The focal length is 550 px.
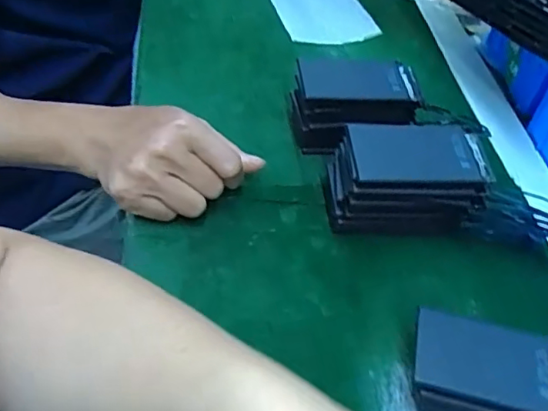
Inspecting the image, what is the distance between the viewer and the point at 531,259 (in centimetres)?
37.9

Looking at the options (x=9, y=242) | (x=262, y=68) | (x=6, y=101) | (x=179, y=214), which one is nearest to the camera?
(x=9, y=242)

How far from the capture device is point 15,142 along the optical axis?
1.341ft

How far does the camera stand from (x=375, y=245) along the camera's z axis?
0.388 metres

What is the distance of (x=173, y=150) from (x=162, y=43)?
0.725 feet

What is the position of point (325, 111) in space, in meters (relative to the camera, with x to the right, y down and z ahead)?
(0.038, -0.069, 0.407)

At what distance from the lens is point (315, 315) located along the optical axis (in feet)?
1.131

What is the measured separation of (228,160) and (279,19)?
260mm

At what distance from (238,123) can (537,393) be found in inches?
11.69

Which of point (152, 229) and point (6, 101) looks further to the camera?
point (6, 101)

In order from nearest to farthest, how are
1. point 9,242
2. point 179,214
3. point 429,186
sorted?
point 9,242 < point 429,186 < point 179,214

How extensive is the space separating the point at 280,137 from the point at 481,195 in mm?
173

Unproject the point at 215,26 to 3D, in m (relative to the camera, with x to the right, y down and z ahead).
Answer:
(-0.058, -0.177, 0.550)

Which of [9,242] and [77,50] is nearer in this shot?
[9,242]

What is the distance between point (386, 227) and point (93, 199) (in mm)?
379

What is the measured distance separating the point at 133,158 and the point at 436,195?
0.191 meters

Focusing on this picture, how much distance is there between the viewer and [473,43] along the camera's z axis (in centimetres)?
59.0

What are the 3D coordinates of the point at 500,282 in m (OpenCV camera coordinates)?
(0.152, 0.052, 0.373)

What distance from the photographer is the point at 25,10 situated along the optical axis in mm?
569

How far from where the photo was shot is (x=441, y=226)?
0.385m

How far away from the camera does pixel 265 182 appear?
16.30 inches

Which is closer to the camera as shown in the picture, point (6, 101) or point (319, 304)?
point (319, 304)

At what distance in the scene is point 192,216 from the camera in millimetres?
374
